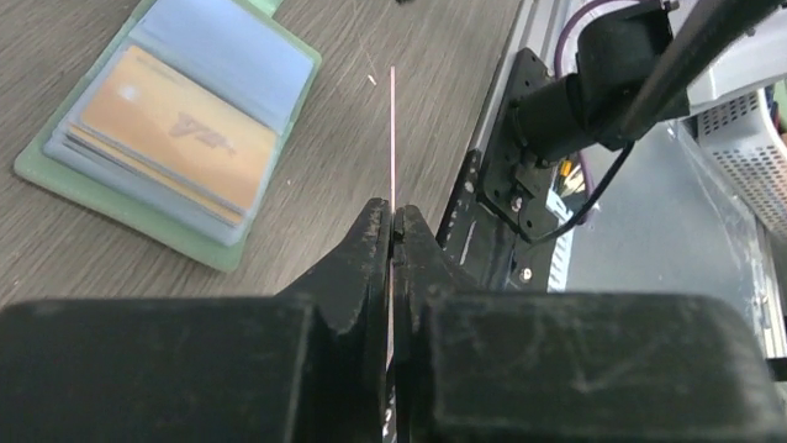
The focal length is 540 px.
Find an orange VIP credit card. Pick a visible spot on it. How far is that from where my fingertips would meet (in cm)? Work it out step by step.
Where the fingertips would meet: at (389, 214), depth ≈ 14.9 cm
Orange VIP credit card: at (153, 112), depth ≈ 24.9 cm
Ahead = object depth - fingertip depth = 24.9 - 14.9 = 10.0 cm
Right of the fingertips ≈ -11.2 cm
Down from the fingertips ≈ -3.5 cm
Straight-line distance = sqrt(ahead^2 + right^2 + down^2) = sqrt(10.0^2 + (-11.2)^2 + (-3.5)^2) = 15.4 cm
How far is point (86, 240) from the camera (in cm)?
22.9
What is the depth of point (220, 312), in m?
0.033
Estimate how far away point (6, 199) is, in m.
0.215
